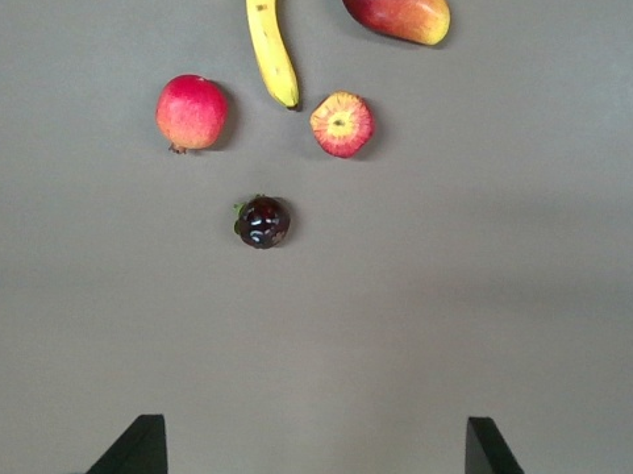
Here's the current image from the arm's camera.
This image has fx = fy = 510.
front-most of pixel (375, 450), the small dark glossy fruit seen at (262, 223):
the small dark glossy fruit seen at (262, 223)
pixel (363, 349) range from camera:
65 centimeters
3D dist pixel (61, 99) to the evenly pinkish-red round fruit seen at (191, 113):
20 centimeters
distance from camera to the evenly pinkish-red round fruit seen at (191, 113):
55 centimeters
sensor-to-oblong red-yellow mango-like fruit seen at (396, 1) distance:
51 centimeters
